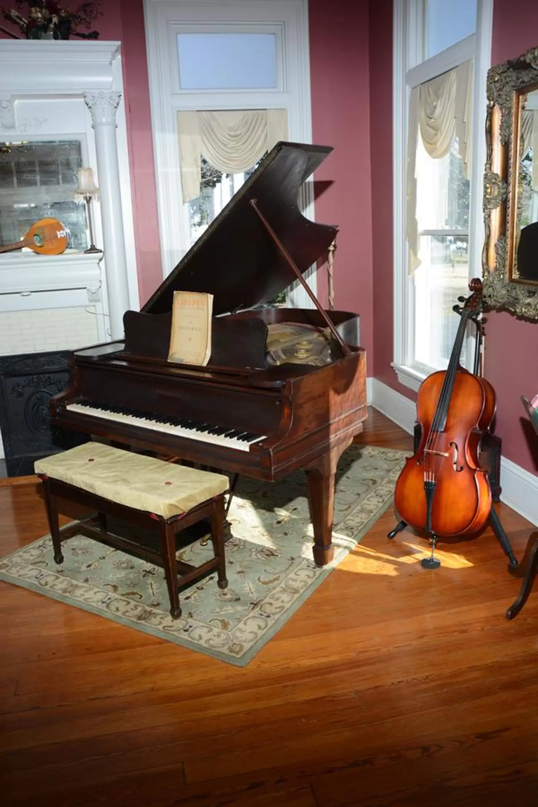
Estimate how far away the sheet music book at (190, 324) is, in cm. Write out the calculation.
Opposite edges: (195, 292), (189, 365)
Physical size ~ 33.4 cm
Size in the image = sqrt((195 - 189)**2 + (365 - 292)**2) = 73 px
Focal length ~ 690 px
Distance = focal length * physical size / size in the image = 690 * 33.4 / 73 = 315.7 cm
